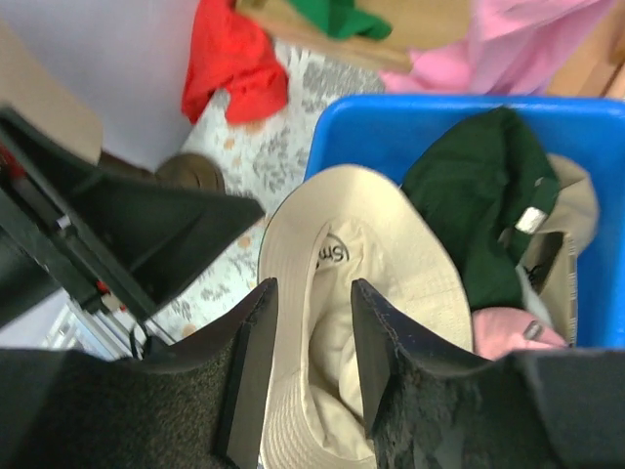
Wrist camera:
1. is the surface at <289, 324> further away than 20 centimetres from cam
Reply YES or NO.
YES.
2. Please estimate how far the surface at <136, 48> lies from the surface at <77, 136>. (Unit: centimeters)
24.8 centimetres.
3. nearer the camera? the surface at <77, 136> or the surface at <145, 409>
The surface at <145, 409>.
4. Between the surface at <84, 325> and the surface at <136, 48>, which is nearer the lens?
The surface at <136, 48>.
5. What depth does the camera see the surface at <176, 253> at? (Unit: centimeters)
18.6 centimetres.
